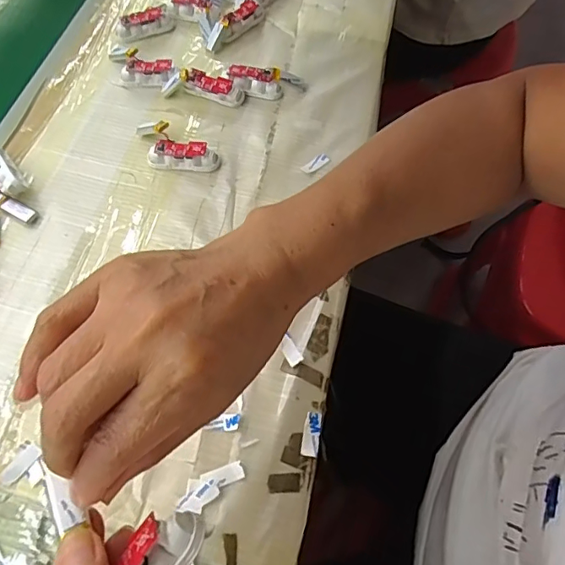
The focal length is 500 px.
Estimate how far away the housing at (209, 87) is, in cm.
47.7
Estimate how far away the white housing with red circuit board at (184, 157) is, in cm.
43.6
